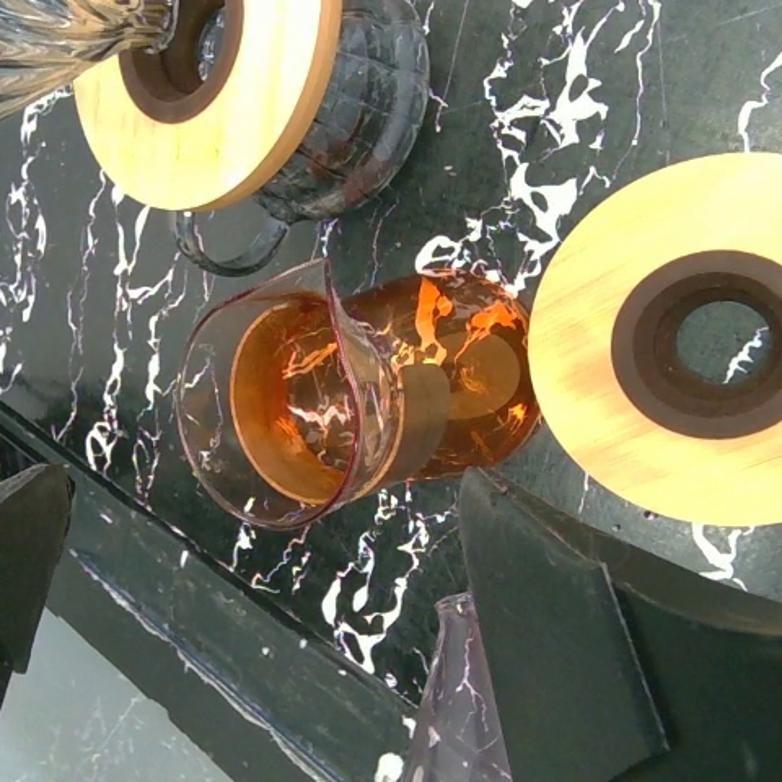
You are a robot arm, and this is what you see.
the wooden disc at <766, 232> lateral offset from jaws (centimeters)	right by 15.3
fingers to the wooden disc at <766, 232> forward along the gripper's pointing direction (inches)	3.6
